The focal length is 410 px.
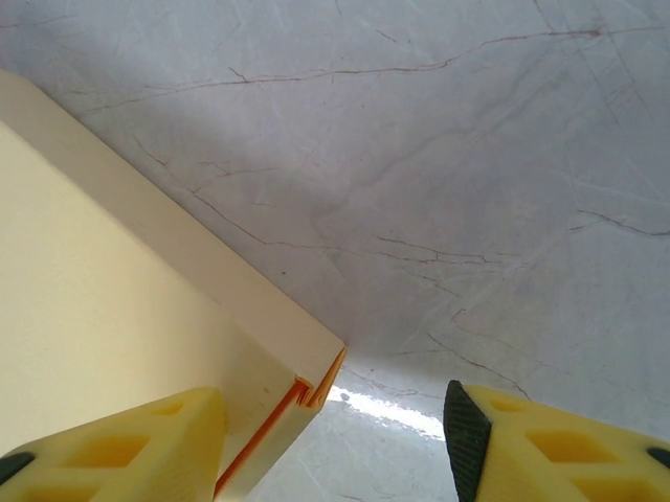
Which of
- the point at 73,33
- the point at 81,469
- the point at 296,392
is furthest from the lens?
the point at 73,33

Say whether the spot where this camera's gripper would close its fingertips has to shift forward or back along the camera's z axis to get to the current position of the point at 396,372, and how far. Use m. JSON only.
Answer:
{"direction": "forward", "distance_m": 0.031}

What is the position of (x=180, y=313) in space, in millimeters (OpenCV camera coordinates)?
(-36, 15, 98)

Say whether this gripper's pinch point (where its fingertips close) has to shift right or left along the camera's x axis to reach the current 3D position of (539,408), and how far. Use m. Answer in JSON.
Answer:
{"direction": "right", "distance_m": 0.037}

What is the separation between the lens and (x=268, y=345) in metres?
0.10

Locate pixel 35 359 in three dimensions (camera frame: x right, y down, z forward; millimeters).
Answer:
(-82, 30, 114)

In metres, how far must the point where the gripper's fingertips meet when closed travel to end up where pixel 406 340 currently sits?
0.04

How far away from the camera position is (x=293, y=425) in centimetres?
9.6

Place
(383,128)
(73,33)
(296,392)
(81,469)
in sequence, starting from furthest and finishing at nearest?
(73,33) > (383,128) > (296,392) > (81,469)

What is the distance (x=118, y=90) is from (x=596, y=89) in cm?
14.6

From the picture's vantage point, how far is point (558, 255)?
0.11 meters

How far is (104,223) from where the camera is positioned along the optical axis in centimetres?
10.1

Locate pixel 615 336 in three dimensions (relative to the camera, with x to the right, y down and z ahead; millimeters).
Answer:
(75, 22, 107)

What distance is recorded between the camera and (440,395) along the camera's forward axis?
0.397 feet

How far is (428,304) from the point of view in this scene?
11.9 centimetres

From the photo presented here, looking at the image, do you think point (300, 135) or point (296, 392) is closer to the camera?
point (296, 392)

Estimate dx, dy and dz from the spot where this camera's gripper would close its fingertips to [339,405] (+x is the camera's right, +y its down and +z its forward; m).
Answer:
(0.002, 0.013, 0.037)

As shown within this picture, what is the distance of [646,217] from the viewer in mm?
103

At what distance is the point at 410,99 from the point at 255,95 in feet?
0.16

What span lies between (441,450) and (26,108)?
164 millimetres

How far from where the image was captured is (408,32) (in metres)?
0.11

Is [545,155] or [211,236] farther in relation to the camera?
[211,236]

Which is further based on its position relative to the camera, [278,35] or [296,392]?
[278,35]

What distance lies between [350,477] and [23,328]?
0.349 feet

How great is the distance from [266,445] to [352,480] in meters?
0.05

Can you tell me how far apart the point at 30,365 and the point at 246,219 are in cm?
7.4

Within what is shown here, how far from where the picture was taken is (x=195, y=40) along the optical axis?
0.13m
